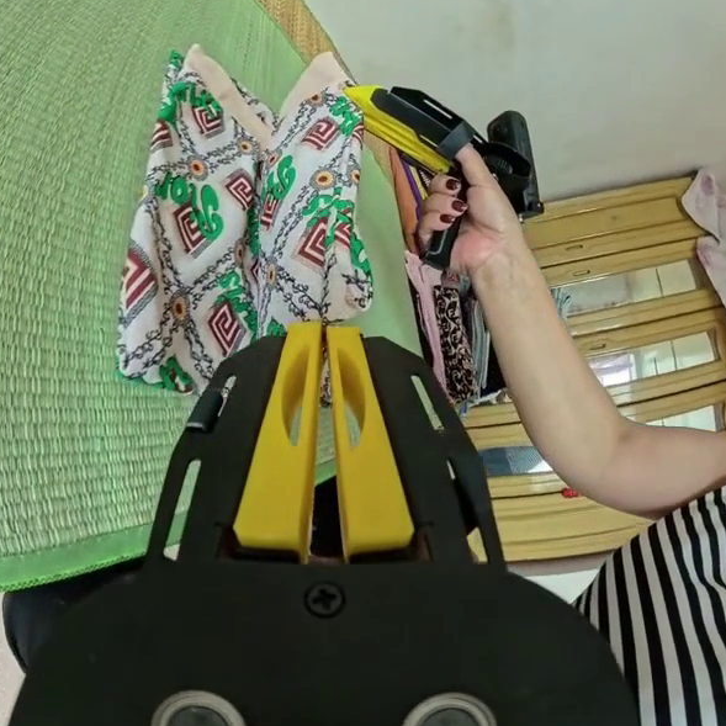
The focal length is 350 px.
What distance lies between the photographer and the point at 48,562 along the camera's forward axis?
126mm

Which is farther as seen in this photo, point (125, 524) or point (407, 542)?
point (125, 524)

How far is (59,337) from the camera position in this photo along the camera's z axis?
16.5 cm

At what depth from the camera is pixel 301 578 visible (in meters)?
0.05

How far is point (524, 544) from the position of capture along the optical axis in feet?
5.50

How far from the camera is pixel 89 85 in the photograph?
17.2cm

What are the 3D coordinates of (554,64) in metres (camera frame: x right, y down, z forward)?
(0.671, -0.959, 0.787)

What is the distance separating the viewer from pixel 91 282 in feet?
0.62

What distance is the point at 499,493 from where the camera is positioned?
175.3cm

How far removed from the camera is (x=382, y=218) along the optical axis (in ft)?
2.91

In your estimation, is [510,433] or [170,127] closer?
[170,127]

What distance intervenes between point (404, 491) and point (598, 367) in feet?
6.23

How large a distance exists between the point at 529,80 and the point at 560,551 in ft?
7.10

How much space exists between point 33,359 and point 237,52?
18.23 inches

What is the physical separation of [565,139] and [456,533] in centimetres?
172.3

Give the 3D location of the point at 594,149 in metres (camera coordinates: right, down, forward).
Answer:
(1.109, -0.951, 1.227)

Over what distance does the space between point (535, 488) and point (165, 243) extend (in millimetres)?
1949

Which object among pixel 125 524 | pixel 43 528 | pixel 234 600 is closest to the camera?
pixel 234 600

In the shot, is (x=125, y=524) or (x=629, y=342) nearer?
(x=125, y=524)

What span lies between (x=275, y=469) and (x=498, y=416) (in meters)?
1.87

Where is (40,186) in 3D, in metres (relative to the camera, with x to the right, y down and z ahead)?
(-0.215, -0.116, 0.148)

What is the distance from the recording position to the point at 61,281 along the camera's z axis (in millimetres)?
168

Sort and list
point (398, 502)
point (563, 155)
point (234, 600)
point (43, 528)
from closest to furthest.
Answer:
point (234, 600) → point (398, 502) → point (43, 528) → point (563, 155)
